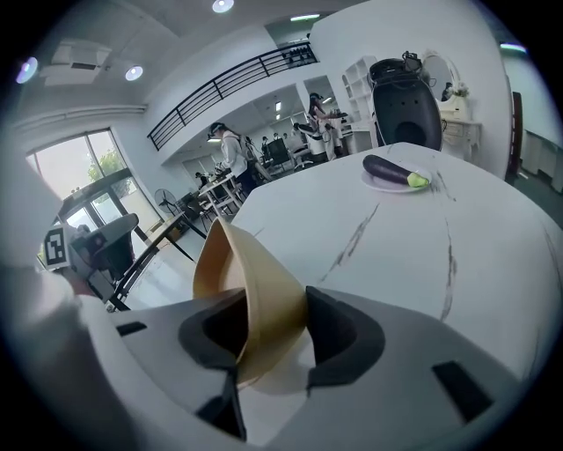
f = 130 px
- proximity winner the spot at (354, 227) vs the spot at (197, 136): the spot at (354, 227)
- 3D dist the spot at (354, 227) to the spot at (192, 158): 7.0 meters
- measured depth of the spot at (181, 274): 1.6 meters
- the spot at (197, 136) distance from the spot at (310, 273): 5.1 meters
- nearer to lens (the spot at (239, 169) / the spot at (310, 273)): the spot at (310, 273)
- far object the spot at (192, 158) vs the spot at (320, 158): the spot at (192, 158)
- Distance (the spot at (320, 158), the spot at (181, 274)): 3.6 meters
